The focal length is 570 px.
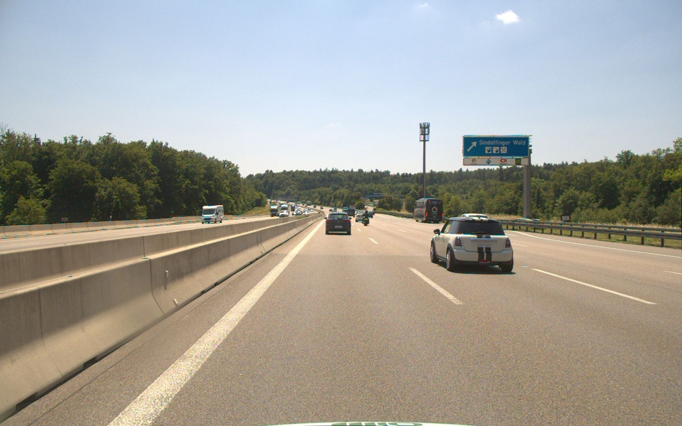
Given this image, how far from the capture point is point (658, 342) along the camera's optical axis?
7.03 m

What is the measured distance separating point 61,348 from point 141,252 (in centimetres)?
830

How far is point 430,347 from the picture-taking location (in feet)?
21.6

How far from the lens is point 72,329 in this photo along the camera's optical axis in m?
5.52

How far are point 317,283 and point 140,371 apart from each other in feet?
23.2

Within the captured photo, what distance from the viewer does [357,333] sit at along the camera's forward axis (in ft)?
24.2

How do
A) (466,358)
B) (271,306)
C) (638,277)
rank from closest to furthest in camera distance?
1. (466,358)
2. (271,306)
3. (638,277)

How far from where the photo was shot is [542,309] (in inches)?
368

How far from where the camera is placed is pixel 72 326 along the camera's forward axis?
5.51 meters

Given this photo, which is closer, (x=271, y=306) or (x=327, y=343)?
(x=327, y=343)

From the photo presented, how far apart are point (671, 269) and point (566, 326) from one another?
11121mm

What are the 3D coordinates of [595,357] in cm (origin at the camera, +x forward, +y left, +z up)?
(622, -270, -153)

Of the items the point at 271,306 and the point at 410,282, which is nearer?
the point at 271,306

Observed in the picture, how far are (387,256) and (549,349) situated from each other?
13.5 metres

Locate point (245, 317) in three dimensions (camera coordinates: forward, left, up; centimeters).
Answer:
(850, 149, -152)

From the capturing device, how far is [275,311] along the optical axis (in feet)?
29.5

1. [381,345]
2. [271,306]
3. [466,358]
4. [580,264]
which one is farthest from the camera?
[580,264]

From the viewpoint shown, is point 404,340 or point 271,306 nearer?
point 404,340

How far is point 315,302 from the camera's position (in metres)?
9.78

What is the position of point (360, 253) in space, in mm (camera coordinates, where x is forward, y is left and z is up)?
(21279, -528, -1554)

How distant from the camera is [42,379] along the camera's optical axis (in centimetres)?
468

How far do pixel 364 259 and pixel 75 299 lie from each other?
13.4 m

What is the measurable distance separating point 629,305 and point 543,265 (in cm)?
743
